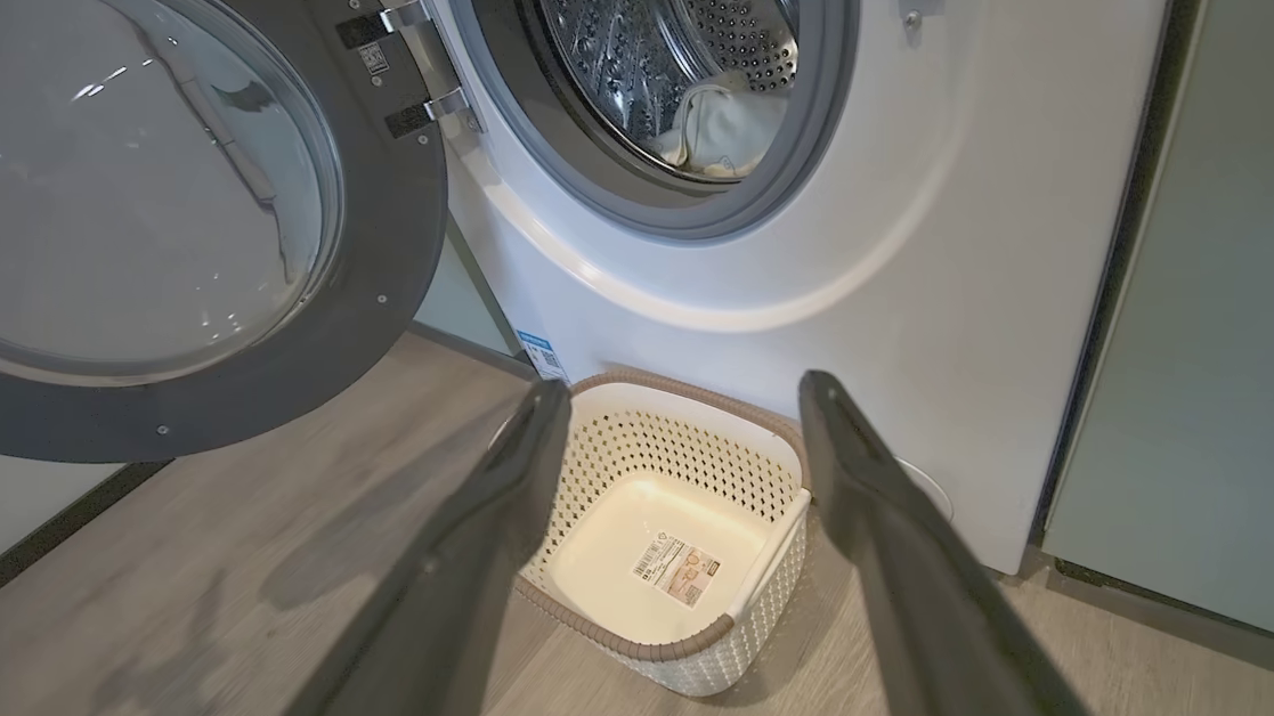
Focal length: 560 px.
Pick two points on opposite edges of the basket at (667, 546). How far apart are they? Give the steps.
Real span ≈ 24.3 cm
Endpoints: (632, 667), (712, 393)
Span in the image = √((712 − 632)² + (667 − 393)²) = 285 px
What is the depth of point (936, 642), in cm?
6.1
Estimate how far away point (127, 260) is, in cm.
39.4
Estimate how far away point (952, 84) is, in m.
0.264
